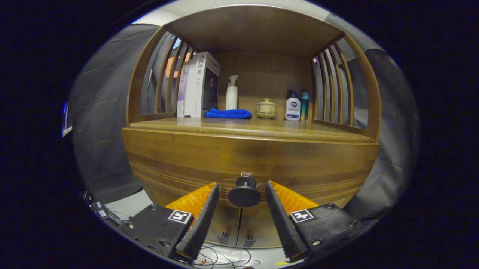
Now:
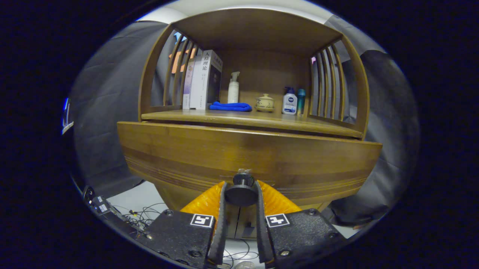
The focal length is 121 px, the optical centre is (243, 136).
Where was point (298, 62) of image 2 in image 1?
[299, 63]
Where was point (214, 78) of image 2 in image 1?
[211, 82]
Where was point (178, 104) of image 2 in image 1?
[172, 112]
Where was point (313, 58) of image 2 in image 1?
[315, 59]
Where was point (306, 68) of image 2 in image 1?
[308, 69]
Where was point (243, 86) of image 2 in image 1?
[242, 91]
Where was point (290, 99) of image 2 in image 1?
[293, 104]
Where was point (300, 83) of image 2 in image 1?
[303, 86]
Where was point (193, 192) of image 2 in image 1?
hidden
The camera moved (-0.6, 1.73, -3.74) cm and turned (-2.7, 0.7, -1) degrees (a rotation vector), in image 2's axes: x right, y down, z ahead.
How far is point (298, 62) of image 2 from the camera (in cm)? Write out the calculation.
Match in image 1: (299, 63)
Lens distortion: too large to triangulate
Estimated depth ≈ 42.8 cm
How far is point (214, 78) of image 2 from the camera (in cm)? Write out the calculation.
Match in image 1: (211, 82)
Lens distortion: too large to triangulate
Estimated depth ≈ 41.7 cm
